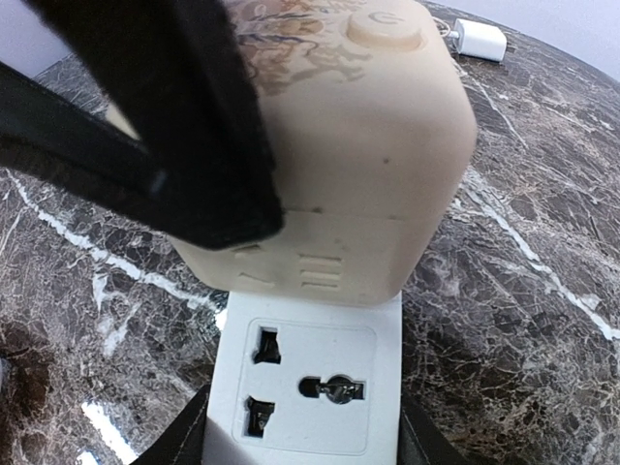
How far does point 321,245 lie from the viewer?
0.185 feet

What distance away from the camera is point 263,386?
78 millimetres

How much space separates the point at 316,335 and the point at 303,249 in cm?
3.6

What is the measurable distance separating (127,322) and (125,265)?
0.029 metres

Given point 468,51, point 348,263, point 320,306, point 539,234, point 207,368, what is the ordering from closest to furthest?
point 348,263 < point 320,306 < point 207,368 < point 539,234 < point 468,51

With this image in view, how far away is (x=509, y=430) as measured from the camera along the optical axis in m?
0.088

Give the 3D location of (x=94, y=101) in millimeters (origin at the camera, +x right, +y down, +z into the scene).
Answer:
(-193, -124, 252)

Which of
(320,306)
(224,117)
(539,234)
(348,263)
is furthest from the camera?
(539,234)

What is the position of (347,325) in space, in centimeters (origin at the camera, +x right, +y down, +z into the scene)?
(1.2, 2.4, 8.6)

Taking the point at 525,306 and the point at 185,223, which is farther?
the point at 525,306

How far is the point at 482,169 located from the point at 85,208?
228mm

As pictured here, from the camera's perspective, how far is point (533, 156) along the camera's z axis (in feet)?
0.551

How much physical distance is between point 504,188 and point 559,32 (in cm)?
35.1

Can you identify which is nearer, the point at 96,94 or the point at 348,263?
the point at 348,263

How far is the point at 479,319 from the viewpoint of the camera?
11.5 cm

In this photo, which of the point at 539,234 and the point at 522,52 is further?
the point at 522,52

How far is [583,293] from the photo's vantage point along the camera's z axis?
11.4 centimetres

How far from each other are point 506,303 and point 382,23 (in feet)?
0.391

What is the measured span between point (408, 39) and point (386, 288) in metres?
0.049

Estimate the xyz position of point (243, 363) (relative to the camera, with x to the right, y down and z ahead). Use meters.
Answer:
(-0.015, 0.034, 0.081)

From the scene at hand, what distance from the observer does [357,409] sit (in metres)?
0.074

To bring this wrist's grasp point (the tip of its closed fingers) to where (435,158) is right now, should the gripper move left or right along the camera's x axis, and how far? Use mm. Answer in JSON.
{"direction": "right", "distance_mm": 16}

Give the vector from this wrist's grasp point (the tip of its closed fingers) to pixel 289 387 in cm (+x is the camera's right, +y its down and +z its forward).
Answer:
(-0.3, -1.3, -1.6)

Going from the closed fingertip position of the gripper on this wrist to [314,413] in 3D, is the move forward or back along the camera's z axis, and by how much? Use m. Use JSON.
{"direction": "back", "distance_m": 0.020}

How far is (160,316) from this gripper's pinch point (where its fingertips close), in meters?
0.069

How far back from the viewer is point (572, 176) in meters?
0.156

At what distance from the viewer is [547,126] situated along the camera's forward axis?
186mm
